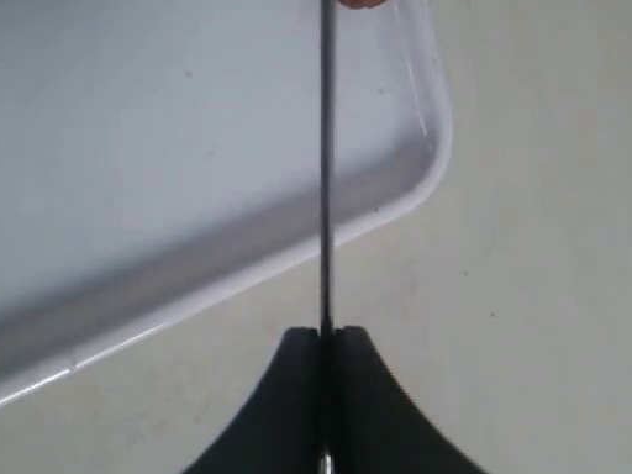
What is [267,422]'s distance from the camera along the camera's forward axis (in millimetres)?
83

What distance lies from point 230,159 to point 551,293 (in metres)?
0.158

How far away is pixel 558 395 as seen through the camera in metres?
0.273

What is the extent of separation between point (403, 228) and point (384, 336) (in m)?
0.040

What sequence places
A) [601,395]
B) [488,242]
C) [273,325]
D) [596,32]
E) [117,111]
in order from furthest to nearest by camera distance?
1. [601,395]
2. [596,32]
3. [488,242]
4. [273,325]
5. [117,111]

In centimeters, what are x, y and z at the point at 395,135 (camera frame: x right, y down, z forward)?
(2.9, -3.7, 21.7)

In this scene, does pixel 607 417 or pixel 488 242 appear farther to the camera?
pixel 607 417

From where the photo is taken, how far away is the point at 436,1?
0.222 meters

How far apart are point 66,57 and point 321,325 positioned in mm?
113

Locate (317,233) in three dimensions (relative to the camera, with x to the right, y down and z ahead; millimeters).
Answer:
(1, -1, 201)

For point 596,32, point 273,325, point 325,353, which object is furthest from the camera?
point 596,32

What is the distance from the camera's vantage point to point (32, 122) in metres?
0.159

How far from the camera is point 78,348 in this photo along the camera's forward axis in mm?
165

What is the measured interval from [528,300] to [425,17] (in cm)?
12.6

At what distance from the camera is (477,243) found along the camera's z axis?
0.794 feet

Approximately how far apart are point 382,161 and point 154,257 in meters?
0.086

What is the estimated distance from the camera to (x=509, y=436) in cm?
25.9

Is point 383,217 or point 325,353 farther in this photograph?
point 383,217

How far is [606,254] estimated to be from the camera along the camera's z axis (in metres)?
0.283

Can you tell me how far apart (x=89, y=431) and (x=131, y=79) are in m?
0.099

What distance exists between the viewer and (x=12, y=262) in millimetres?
160

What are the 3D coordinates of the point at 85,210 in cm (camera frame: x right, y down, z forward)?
(-6.3, -0.7, 16.8)

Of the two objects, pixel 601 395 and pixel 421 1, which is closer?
pixel 421 1
